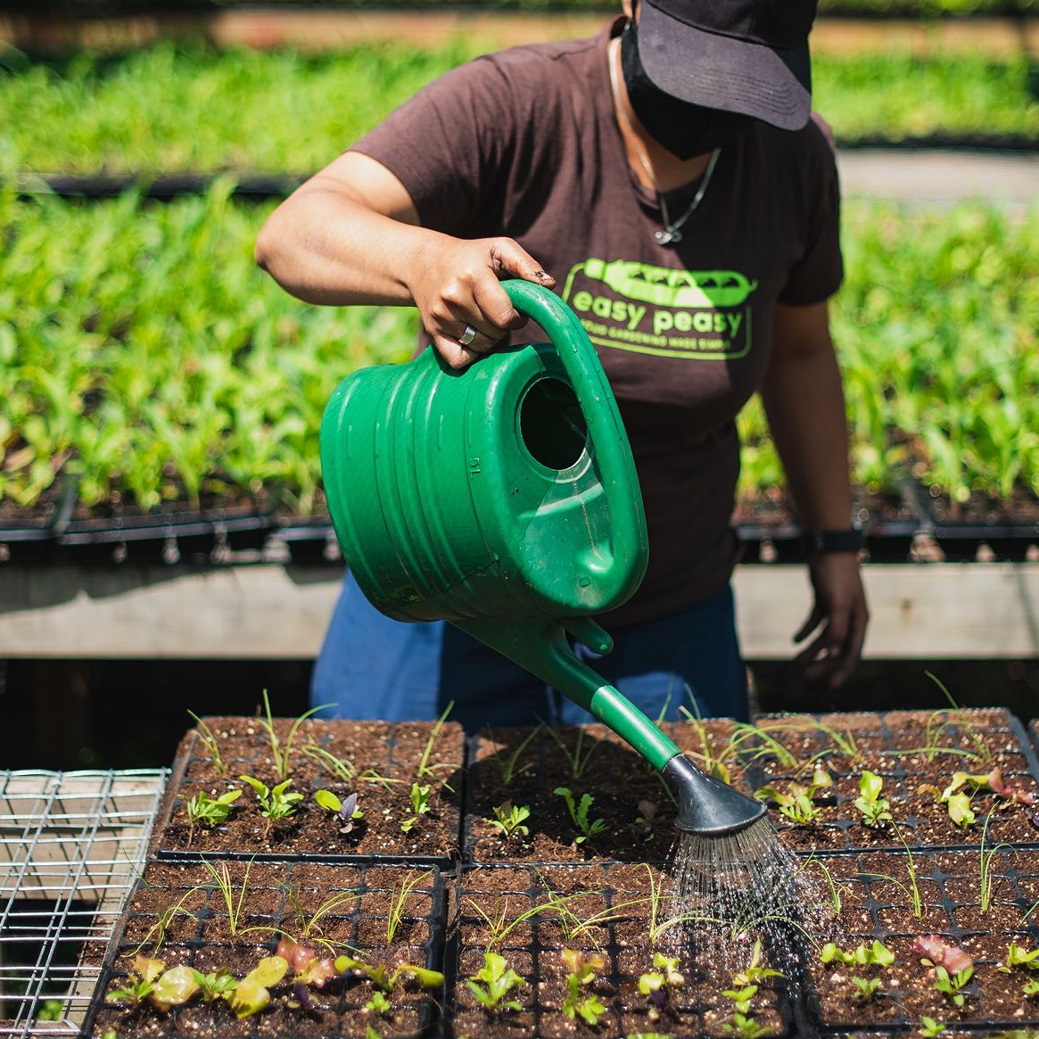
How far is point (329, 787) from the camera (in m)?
1.863
